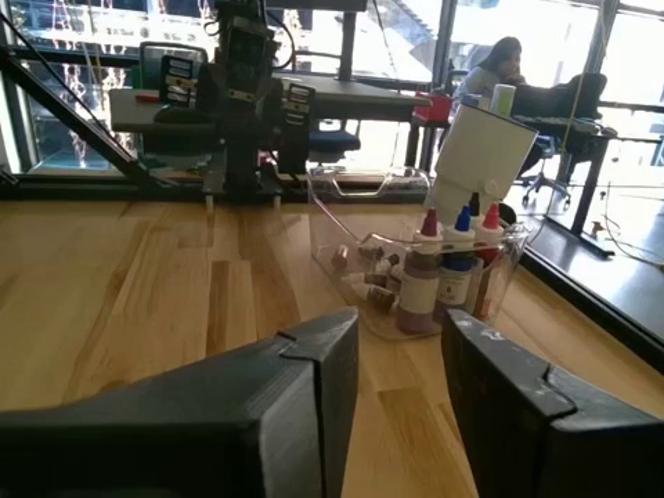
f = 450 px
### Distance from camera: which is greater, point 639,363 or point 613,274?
Point 613,274

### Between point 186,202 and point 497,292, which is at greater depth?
Point 186,202

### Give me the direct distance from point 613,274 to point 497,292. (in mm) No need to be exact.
2517 mm

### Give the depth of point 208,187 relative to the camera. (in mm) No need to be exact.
723 mm

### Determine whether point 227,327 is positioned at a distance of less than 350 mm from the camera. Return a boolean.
False

